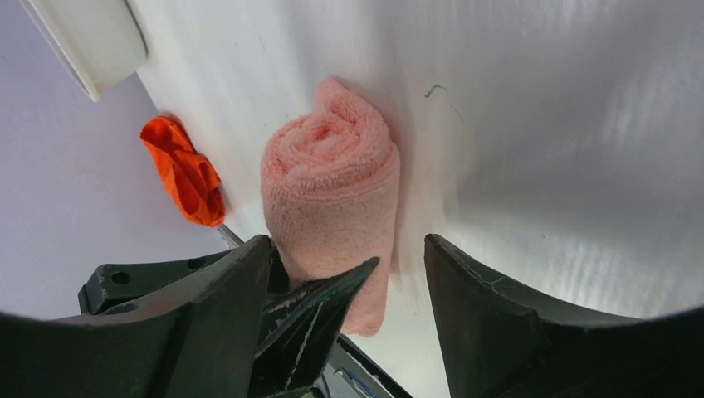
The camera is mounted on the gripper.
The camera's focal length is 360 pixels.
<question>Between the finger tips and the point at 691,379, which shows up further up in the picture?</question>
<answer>the finger tips</answer>
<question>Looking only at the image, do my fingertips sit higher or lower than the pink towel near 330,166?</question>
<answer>lower</answer>
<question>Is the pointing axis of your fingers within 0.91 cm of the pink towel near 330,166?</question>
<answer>nope</answer>
